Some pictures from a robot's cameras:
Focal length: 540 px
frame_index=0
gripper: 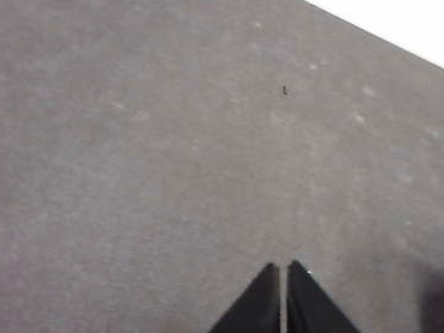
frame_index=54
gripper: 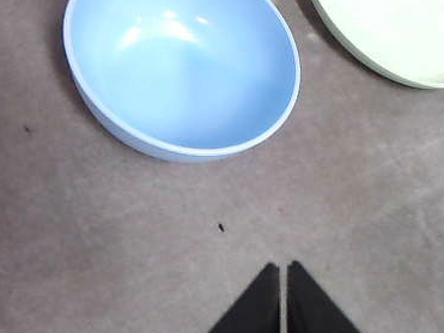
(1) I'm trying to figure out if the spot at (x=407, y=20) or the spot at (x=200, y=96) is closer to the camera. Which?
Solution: spot at (x=200, y=96)
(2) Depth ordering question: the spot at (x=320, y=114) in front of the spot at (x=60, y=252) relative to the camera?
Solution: no
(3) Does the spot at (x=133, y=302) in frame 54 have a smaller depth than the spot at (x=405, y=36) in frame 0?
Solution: yes
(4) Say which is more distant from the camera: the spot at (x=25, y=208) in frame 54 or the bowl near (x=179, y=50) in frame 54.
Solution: bowl near (x=179, y=50) in frame 54
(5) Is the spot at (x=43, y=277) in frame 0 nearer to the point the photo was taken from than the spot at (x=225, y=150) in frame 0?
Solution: yes
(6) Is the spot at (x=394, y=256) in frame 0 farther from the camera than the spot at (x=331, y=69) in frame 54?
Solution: no
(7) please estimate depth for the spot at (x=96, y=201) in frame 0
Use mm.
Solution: 286
